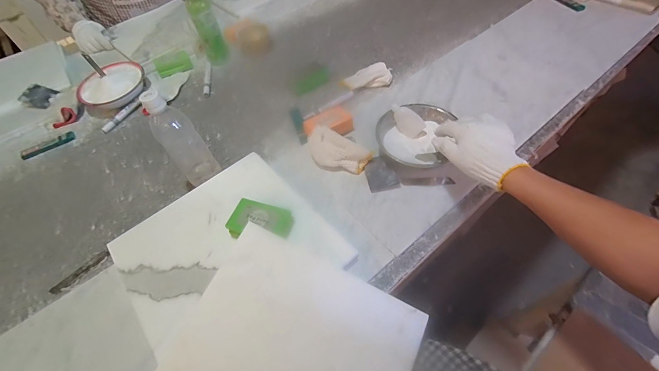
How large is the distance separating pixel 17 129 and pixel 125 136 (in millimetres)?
299

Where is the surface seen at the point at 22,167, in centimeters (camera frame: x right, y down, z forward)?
(-69.0, -4.1, 67.2)

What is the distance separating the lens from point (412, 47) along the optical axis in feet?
2.734

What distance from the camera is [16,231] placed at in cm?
57.4

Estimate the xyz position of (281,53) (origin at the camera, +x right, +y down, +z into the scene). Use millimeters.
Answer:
(-136, -376, 850)

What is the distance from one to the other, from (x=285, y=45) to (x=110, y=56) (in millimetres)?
559

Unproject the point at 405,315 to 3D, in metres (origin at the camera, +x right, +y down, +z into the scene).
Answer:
(0.110, 0.189, 0.435)

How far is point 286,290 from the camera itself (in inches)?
16.95

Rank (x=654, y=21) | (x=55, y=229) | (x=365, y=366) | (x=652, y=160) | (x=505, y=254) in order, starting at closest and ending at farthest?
(x=365, y=366) < (x=55, y=229) < (x=654, y=21) < (x=505, y=254) < (x=652, y=160)

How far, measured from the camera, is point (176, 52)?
84.6 centimetres

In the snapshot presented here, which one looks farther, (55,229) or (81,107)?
(81,107)

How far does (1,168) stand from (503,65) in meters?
1.196

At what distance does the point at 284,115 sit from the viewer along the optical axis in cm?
70.6

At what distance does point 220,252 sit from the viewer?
48.7 centimetres

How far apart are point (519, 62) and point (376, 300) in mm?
686

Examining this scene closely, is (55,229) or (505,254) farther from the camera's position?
(505,254)

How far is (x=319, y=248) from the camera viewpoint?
46.2 centimetres

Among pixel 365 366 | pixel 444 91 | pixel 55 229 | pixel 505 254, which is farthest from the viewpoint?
pixel 505 254

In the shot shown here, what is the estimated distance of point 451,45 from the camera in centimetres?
82.5

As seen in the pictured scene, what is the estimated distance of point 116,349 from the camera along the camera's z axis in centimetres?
42.0

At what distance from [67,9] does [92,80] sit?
0.357 meters

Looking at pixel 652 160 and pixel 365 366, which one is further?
pixel 652 160

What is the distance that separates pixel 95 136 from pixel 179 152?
34.5 cm
